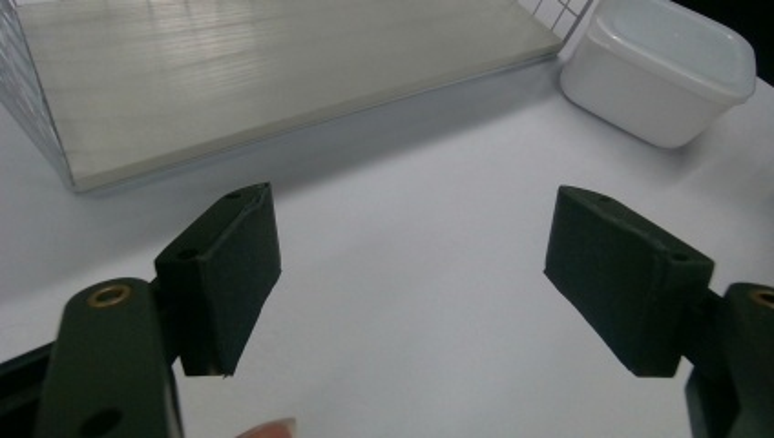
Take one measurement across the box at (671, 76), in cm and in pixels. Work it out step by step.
Physical size ≈ 11.6 cm
Edges: (585, 34), (732, 107)
Size in pixels = √((732 − 585)² + (107 − 34)²) = 164 px
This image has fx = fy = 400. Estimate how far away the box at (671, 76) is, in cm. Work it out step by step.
Depth = focal length × physical size / size in pixels = 400 × 11.6 / 164 = 28.3 cm
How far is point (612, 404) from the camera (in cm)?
20.3
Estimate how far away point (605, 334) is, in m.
0.089
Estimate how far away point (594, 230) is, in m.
0.092
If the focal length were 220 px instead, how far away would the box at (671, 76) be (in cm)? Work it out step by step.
Depth = focal length × physical size / size in pixels = 220 × 11.6 / 164 = 15.6 cm
